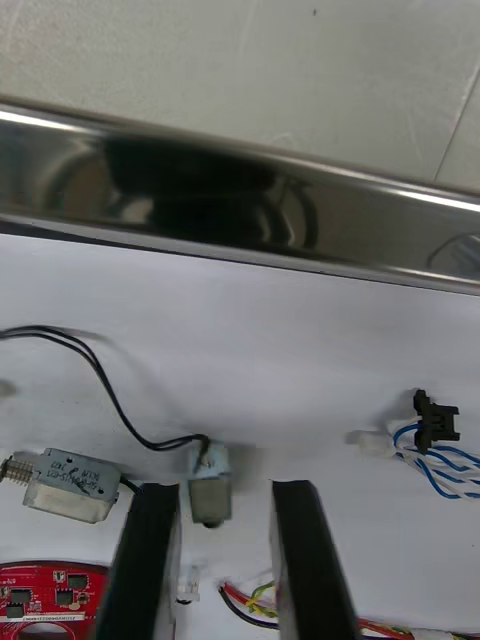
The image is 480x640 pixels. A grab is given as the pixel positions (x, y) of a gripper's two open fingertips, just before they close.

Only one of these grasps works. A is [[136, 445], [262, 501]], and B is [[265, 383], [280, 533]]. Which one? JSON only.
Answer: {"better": "A", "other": "misses"}

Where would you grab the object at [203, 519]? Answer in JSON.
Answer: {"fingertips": [[153, 499], [273, 455]]}

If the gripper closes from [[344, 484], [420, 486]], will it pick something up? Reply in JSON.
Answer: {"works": false, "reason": "misses"}

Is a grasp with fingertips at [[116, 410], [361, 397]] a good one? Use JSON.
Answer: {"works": false, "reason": "misses"}

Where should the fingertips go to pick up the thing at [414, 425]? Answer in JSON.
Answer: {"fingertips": [[380, 410], [462, 418]]}

